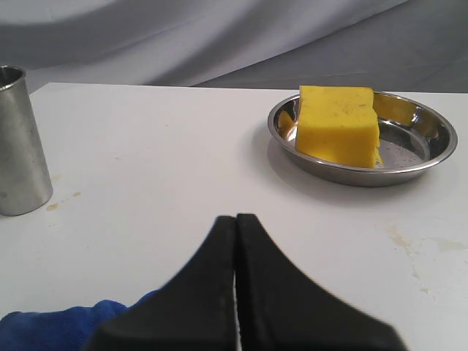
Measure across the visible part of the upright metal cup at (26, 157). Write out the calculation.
Physical span: about 14.1 cm
Opposite edges: (26, 87), (26, 213)
Apparent span = 213 - 87 = 126 px
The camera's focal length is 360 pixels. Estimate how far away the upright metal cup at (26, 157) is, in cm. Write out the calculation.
Distance = focal length * physical span / apparent span = 360 * 14.1 / 126 = 40.3 cm
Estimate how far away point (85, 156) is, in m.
0.51
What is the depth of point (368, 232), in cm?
36.6
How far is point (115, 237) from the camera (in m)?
0.38
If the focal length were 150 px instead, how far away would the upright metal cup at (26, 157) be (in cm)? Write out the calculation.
Distance = focal length * physical span / apparent span = 150 * 14.1 / 126 = 16.8 cm
